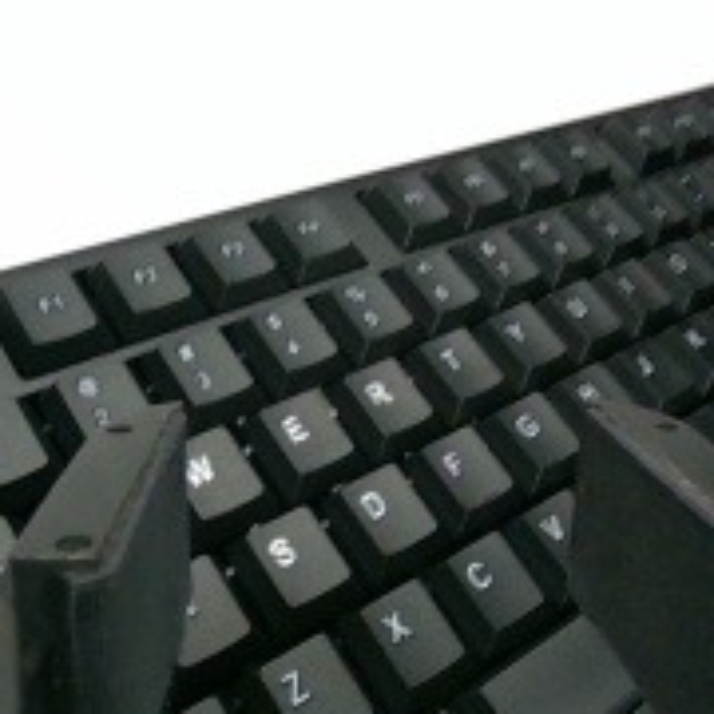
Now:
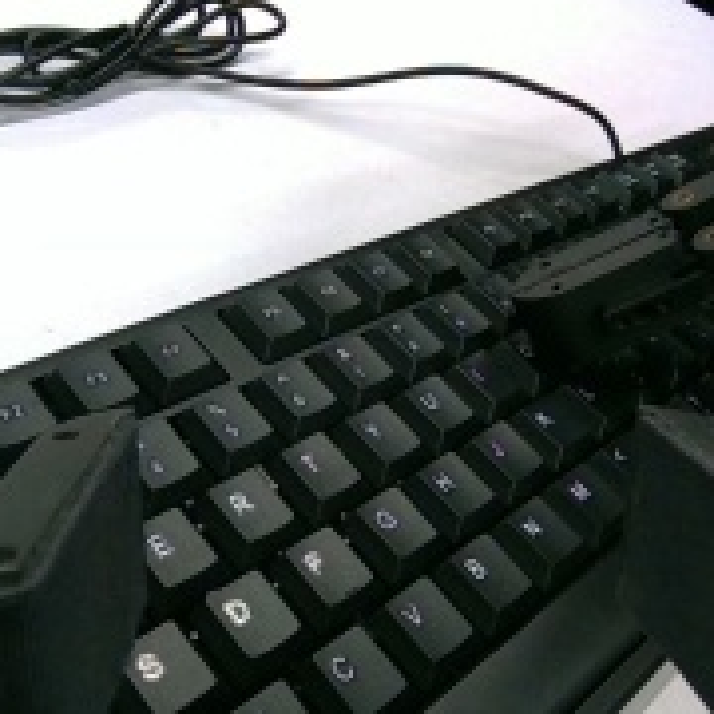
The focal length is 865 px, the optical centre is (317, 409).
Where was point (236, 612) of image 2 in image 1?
[371, 506]
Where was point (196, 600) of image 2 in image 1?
[325, 490]
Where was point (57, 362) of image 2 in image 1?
[192, 230]
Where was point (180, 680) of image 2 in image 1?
[313, 568]
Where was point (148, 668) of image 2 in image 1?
[281, 553]
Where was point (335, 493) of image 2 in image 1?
[475, 394]
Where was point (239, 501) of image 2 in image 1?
[377, 392]
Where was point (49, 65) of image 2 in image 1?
out of view
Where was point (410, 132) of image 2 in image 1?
[554, 24]
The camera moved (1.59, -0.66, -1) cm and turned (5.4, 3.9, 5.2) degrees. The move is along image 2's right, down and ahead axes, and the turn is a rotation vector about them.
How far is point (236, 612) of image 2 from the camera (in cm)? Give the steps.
Same point in image 1: (371, 506)
Lens distortion: small
With the camera's turn undone = (371, 506) rotated by (-5.4, -3.9, -5.2) degrees = (325, 587)
Parallax in x = 325 - 236 = 89 px
Pixels from centre = 325 - 317 = 8 px
Depth = (focal length · move right - pixels from centre · move ahead) / parallax = (865 · 1.59 - 8 · (-1)) / 89 = (1375.35 - (-8)) / 89 = 1383.35 / 89 = 15.5 cm
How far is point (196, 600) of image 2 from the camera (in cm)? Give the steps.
Same point in image 1: (325, 490)
Lens distortion: small
With the camera's turn undone = (325, 490) rotated by (-5.4, -3.9, -5.2) degrees = (277, 575)
Parallax in x = 277 - 196 = 81 px
Pixels from centre = 277 - 317 = -40 px
Depth = (focal length · move right - pixels from centre · move ahead) / parallax = (865 · 1.59 - (-40) · (-1)) / 81 = (1375.35 - 40) / 81 = 1335.35 / 81 = 16.5 cm
